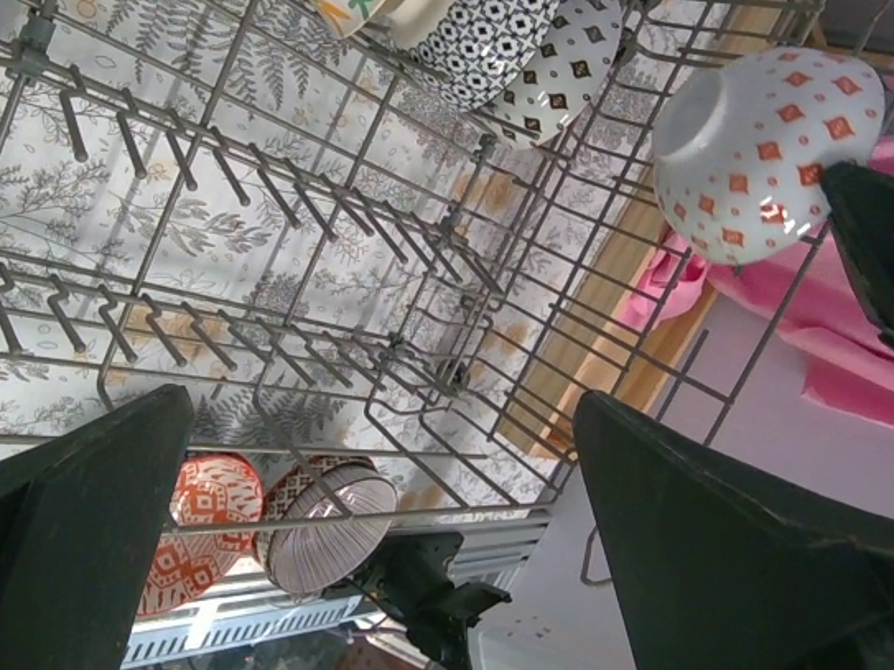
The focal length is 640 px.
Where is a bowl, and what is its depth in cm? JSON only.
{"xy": [748, 137], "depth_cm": 29.0}
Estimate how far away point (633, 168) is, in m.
0.68
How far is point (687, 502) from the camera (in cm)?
7.6
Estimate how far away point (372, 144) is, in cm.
46.5
